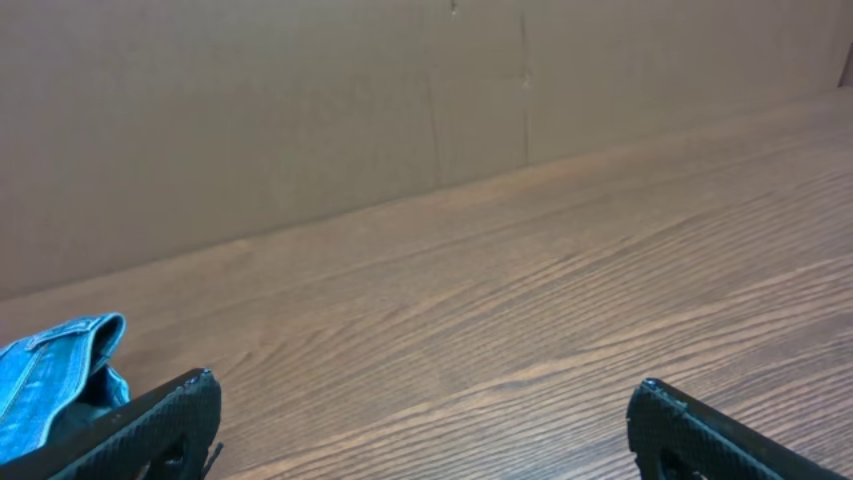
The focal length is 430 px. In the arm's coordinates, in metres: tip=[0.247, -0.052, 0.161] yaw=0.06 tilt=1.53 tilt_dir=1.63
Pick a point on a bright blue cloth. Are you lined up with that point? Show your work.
Bright blue cloth: at (63, 387)
Where the gripper would land, going straight down: below the image
Gap right in the image ≈ -0.235 m
Gap up in the image ≈ 0.119 m
Image right, in the arm's axes = (cos(yaw), sin(yaw)) = (cos(0.06), sin(0.06)) = (0.998, 0.060)
Image up, in the arm's axes = (-sin(yaw), cos(yaw)) = (-0.060, 0.998)
Move = gap right × image right + gap up × image up = -0.235 × (0.998, 0.060) + 0.119 × (-0.060, 0.998) = (-0.242, 0.105) m
Goal = tip + move = (0.247, -0.052) + (-0.242, 0.105) = (0.005, 0.053) m
Length of the move = √((-0.242)² + 0.105²) = 0.264 m
Lined up (within 0.02 m)? 0.264 ≥ 0.02, so no
